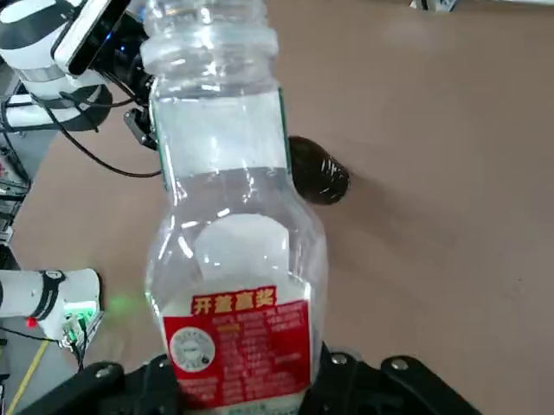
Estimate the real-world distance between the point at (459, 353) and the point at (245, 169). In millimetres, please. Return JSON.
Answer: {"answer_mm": 521}
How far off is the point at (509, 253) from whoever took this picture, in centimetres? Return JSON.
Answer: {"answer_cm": 47.5}
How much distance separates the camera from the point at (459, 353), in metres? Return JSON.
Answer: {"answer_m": 0.482}
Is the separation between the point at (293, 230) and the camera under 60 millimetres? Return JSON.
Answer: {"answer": false}
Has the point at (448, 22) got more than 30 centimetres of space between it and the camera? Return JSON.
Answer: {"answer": true}
